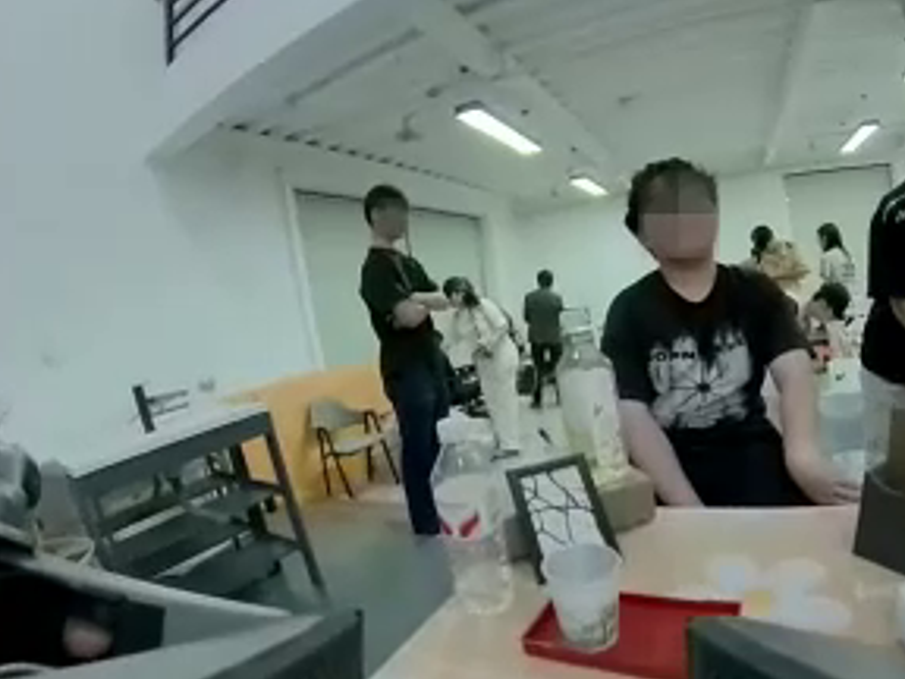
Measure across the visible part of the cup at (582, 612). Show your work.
Physical span ≈ 9.6 cm
Edge pixels: (582, 545), (582, 649)
Apparent span = 649 − 545 = 104 px
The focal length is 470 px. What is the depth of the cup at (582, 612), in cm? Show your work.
Distance = focal length × physical span / apparent span = 470 × 9.6 / 104 = 43.4 cm
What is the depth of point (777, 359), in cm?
97.2
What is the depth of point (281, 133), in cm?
311.6
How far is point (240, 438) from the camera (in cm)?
149.9
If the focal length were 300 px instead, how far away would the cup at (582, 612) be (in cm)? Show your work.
Distance = focal length × physical span / apparent span = 300 × 9.6 / 104 = 27.7 cm
